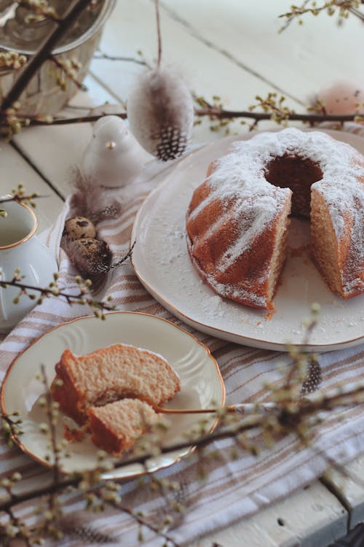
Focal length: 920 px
What is the longest dimension of the slice of cake @ (112, 378)?
A) 0.086 metres
B) 0.256 metres
C) 0.148 metres
A)

Compute the depth of the speckled egg @ (90, 257) in camera coordinates.
A) 0.736 metres
B) 1.104 metres
A)

At what distance from the camera does the white ceramic bird figurine @ (113, 154) appear?
A) 1.588 metres
B) 0.822 metres
C) 0.426 metres
B)

